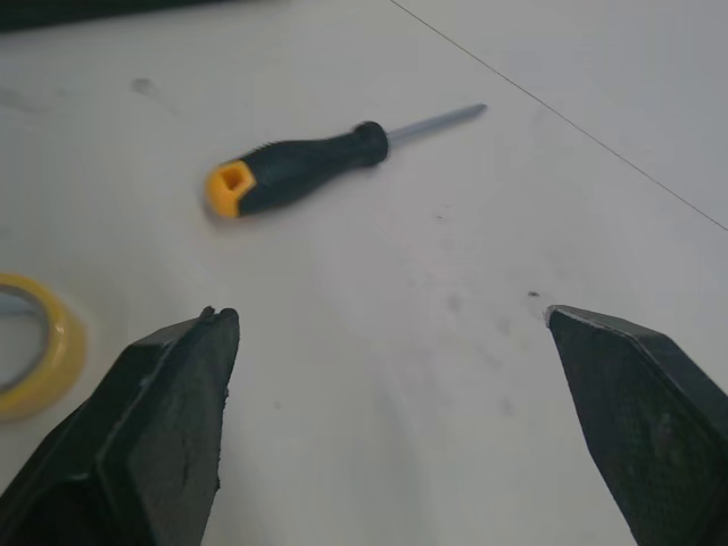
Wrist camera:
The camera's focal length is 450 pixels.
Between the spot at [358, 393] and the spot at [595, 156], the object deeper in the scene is the spot at [595, 156].
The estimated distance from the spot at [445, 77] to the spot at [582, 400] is 20.7 cm.
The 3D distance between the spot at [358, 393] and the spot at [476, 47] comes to 21.1 cm.
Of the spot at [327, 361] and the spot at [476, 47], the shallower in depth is the spot at [327, 361].
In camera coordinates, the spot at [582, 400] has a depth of 8.5 cm.
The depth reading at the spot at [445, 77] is 24.4 cm.
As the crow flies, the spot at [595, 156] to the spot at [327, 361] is 19.0 cm.
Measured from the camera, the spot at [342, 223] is 19.7 cm away.
